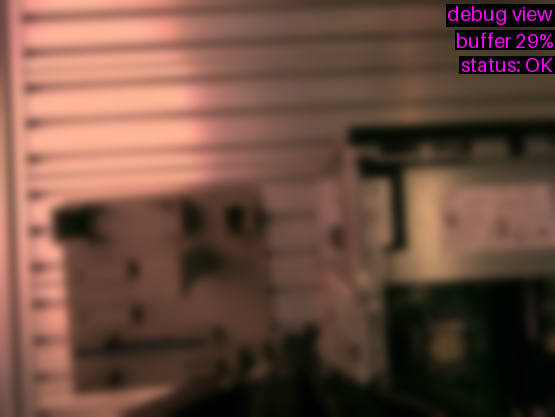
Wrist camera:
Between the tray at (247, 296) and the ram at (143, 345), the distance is 11.7 centimetres.
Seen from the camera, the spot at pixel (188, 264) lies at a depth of 27.7 centimetres.
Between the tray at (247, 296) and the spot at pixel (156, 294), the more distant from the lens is the tray at (247, 296).
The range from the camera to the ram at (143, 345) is 35.2 centimetres.
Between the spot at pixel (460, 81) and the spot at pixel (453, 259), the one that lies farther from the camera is the spot at pixel (460, 81).
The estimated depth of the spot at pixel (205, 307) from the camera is 36.9 centimetres.
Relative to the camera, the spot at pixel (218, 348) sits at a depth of 36.8 centimetres.
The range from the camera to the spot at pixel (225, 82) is 38.4 centimetres.
